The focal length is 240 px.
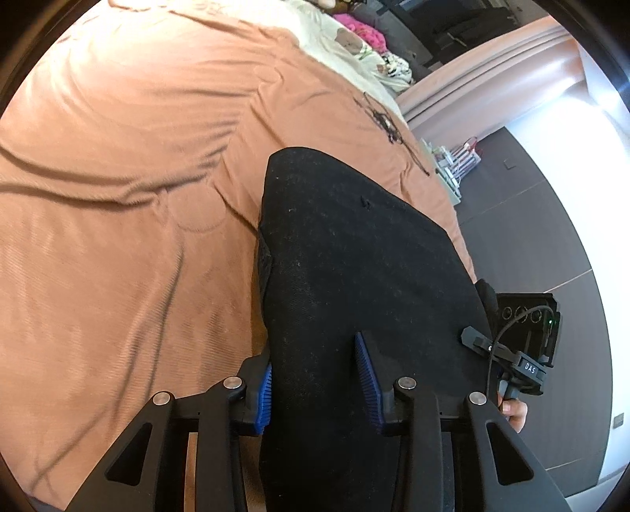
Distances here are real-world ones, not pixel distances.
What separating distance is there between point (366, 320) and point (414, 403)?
7.4cm

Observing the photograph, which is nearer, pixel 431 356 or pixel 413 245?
pixel 431 356

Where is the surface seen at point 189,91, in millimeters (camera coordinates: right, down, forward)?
(-158, -226, 205)

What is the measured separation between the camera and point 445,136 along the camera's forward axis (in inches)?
51.13

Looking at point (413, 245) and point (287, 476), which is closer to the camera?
point (287, 476)

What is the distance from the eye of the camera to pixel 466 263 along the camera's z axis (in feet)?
2.141

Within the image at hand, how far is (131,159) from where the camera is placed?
0.134 m

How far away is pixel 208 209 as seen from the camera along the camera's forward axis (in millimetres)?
178

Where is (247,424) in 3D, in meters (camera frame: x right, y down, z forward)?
(-0.021, 0.047, 0.062)

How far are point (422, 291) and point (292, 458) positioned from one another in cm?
15.3

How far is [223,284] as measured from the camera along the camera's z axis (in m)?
0.165

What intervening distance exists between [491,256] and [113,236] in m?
1.628

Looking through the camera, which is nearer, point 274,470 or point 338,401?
point 274,470

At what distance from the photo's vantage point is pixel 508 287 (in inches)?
42.31

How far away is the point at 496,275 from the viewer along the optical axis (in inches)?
45.42

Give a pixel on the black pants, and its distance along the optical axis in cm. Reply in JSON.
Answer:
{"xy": [354, 268], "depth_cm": 15.2}

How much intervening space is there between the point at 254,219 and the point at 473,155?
1.794 metres

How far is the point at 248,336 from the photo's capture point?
6.42 inches
